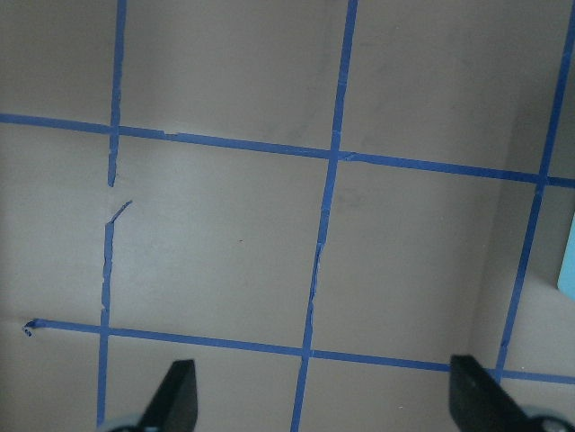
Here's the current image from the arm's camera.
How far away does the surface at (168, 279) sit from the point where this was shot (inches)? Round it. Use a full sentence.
Relative to the camera, the surface at (168, 279) sits at a depth of 19 in.
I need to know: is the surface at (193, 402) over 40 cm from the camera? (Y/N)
N
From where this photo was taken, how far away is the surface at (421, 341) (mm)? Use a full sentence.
The surface at (421, 341) has a depth from the camera of 506 mm.
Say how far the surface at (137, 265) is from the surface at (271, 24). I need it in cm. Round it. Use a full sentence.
The Euclidean distance from the surface at (137, 265) to the surface at (271, 24) measures 31 cm.
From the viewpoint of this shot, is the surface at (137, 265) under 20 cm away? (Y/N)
N
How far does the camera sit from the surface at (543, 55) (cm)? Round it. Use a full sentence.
The surface at (543, 55) sits 45 cm from the camera.
